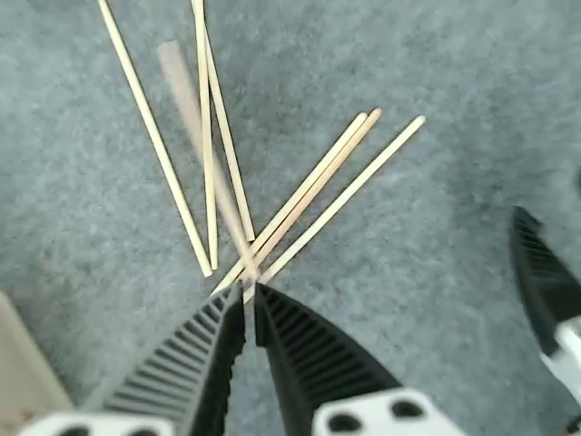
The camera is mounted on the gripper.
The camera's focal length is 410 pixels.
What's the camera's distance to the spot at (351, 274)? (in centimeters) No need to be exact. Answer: 23 centimeters.
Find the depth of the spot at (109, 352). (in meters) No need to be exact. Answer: 0.25 meters.
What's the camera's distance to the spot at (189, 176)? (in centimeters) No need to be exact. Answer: 23 centimeters.
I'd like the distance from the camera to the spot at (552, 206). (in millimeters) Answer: 231 millimeters.
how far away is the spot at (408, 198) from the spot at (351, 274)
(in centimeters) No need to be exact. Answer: 5 centimeters.
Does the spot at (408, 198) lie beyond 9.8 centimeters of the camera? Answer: Yep.
